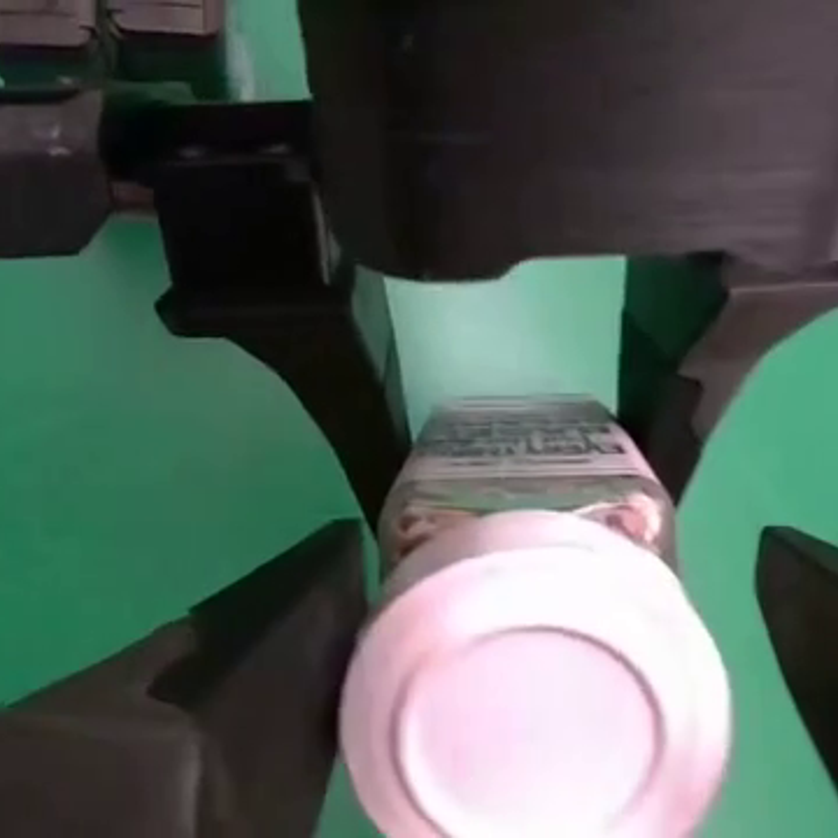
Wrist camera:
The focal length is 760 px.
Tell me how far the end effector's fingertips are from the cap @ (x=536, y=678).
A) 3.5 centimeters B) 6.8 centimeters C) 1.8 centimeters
A
